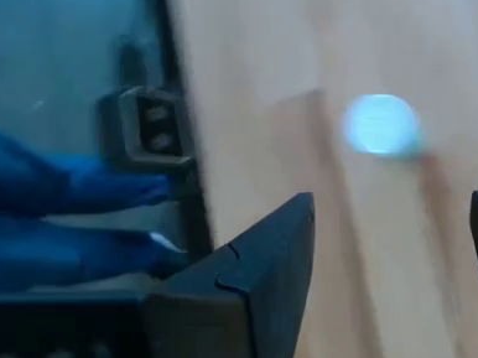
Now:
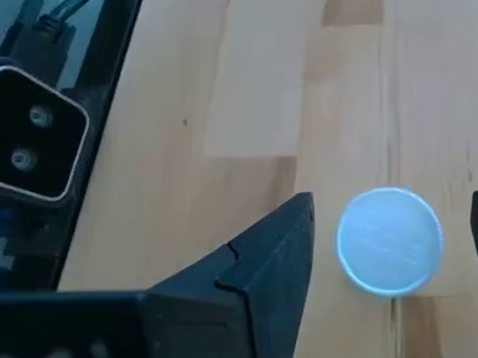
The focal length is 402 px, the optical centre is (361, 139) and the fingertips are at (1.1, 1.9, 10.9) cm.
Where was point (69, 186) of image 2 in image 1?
[187, 150]
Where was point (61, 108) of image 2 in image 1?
[168, 102]
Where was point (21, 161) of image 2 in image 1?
[162, 143]
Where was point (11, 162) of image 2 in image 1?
[152, 147]
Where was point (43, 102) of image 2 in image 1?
[162, 104]
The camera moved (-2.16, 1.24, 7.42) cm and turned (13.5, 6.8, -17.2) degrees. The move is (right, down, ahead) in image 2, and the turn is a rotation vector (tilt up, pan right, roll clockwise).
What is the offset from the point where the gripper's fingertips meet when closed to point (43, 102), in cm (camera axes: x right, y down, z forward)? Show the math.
Same point in image 1: (162, 104)
Lens distortion: small
With the camera's turn undone = (162, 104) rotated by (-13.5, -6.8, 17.2) degrees = (108, 130)
Shift in x = 108 − 43 = 65 px
Pixels from centre = 108 − 361 = -253 px
Depth = (focal length × move right − pixels from centre × move ahead) ÷ shift = (402 × (-2.16) − (-253) × 7.42) ÷ 65 = (-868.32 − (-1877.26)) ÷ 65 = 1008.94 ÷ 65 = 15.5 cm
Right of the camera ≈ -12.4 cm
Down from the camera ≈ -1.5 cm
From the fingertips = (right, down, depth) − fingertips = (-12.4, -1.5, 15.5) − (1.1, 1.9, 10.9) = (-13.5, -3.4, 4.6) cm
Is that point where the fingertips would close? no
